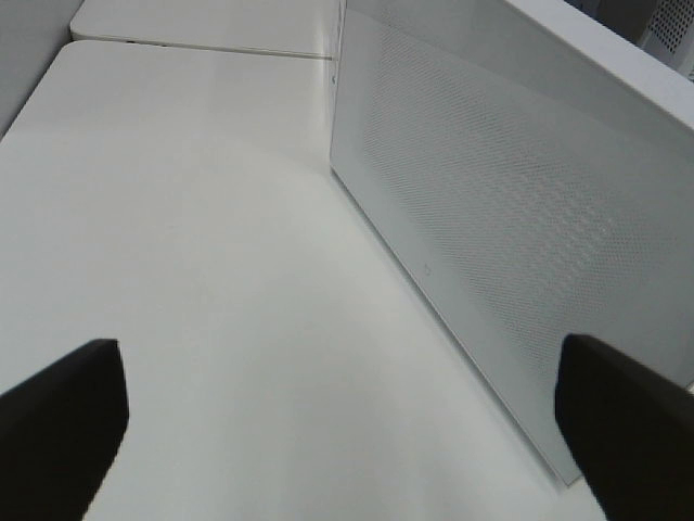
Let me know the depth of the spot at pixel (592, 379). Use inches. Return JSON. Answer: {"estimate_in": 4.2}
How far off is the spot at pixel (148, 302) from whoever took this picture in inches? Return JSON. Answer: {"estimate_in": 16.4}
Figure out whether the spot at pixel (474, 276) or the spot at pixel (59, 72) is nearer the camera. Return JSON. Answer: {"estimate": "spot at pixel (474, 276)"}
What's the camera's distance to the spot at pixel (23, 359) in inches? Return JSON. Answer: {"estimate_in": 14.8}
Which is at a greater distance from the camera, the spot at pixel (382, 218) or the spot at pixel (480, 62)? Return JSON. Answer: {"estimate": "spot at pixel (382, 218)"}
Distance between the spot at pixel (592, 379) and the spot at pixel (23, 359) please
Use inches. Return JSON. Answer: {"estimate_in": 15.3}
